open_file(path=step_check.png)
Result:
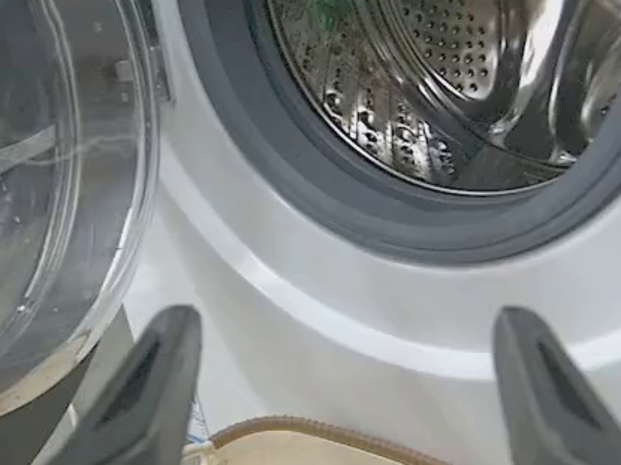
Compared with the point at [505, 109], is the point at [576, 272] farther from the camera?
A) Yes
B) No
B) No
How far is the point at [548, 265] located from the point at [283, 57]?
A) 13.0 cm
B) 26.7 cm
B) 26.7 cm
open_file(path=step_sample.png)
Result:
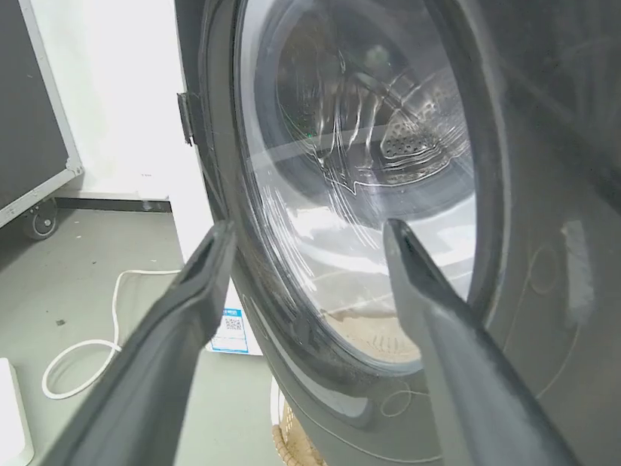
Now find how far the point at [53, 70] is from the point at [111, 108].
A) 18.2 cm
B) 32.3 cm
A) 18.2 cm
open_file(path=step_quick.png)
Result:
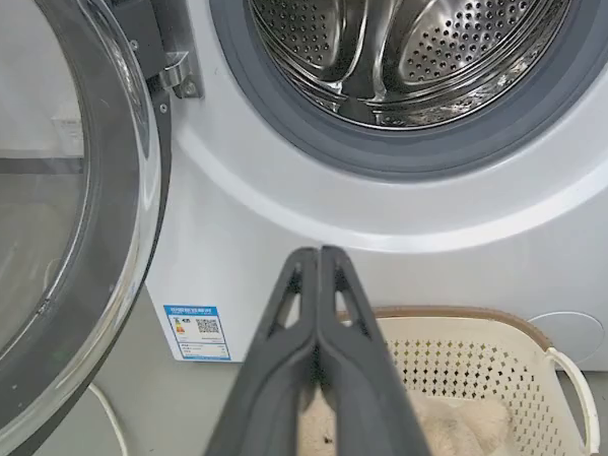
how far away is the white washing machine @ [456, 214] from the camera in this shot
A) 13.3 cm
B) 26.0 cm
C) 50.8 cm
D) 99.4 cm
C) 50.8 cm
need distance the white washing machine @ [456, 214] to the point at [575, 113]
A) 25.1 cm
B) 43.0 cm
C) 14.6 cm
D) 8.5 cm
C) 14.6 cm
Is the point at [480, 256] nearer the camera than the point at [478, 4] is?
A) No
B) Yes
B) Yes
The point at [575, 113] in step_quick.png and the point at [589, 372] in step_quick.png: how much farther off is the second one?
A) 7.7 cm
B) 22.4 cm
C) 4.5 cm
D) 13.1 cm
B) 22.4 cm
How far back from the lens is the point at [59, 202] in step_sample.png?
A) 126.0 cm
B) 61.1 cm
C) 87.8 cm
A) 126.0 cm
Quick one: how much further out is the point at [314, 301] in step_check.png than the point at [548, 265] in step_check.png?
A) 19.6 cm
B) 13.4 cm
B) 13.4 cm
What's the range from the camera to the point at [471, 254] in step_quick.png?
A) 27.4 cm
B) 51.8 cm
B) 51.8 cm
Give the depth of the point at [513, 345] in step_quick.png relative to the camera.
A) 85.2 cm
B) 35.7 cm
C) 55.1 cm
C) 55.1 cm
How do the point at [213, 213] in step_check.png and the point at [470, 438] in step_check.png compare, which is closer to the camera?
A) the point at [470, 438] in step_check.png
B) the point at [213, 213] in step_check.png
A) the point at [470, 438] in step_check.png
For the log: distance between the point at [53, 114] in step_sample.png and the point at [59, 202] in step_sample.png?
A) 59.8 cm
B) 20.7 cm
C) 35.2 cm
C) 35.2 cm
